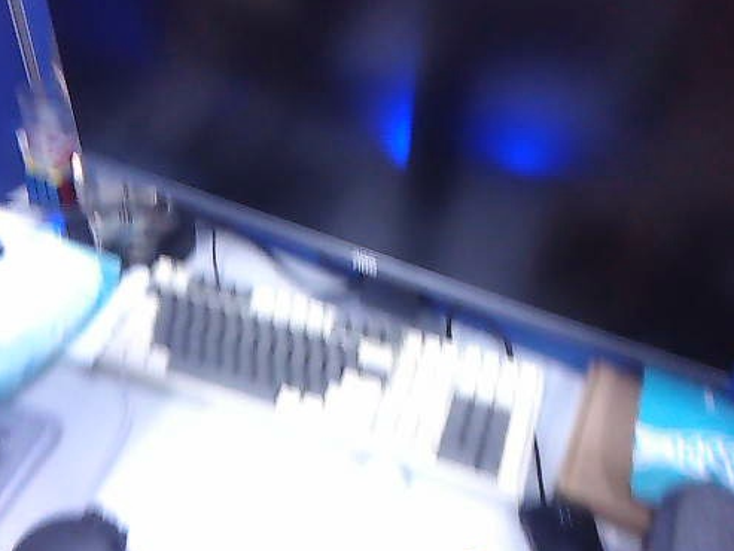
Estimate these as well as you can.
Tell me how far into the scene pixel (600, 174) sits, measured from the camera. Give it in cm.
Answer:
47.1 centimetres
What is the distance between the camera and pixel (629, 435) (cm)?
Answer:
68.1 centimetres
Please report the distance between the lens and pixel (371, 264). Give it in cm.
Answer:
60.8 centimetres
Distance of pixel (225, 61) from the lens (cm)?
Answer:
53.6 centimetres
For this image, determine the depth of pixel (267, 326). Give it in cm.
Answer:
71.3 centimetres
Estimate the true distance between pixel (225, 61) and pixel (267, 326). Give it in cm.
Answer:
28.4 centimetres
